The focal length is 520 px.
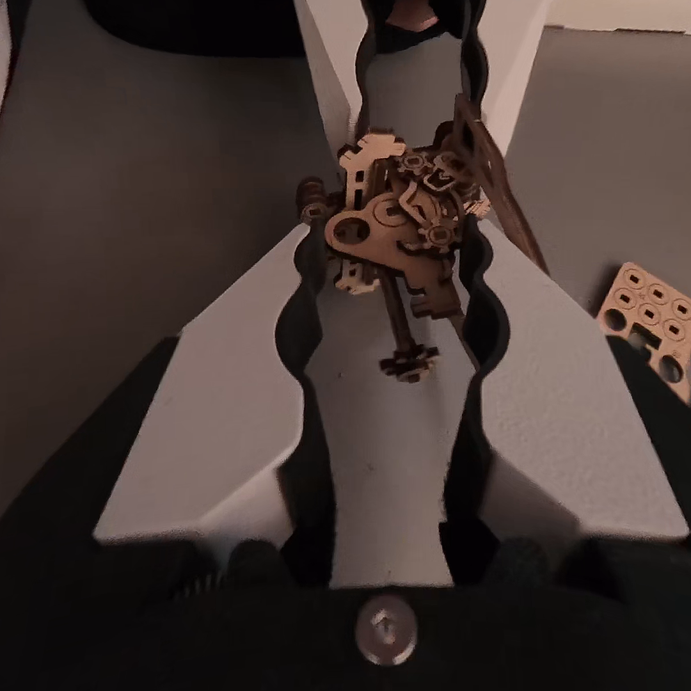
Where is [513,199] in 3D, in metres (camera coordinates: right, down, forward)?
(0.045, -0.040, 0.128)

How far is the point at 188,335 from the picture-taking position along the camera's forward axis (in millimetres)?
98

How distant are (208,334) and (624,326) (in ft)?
0.605

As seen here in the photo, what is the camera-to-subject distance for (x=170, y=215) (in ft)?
0.698

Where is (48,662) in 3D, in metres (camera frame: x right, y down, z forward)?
(-0.029, 0.030, 0.060)

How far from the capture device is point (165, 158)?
22.1 cm

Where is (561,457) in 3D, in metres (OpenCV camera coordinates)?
(0.030, 0.015, 0.072)

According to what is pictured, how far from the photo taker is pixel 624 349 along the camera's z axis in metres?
0.087

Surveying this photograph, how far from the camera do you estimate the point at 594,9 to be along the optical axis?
0.880 ft

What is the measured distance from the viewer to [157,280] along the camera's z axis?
20.3 cm

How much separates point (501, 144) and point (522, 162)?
0.350 feet

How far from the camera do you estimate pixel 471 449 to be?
77mm

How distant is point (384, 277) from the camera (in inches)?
5.62

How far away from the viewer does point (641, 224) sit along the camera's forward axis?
0.775 feet
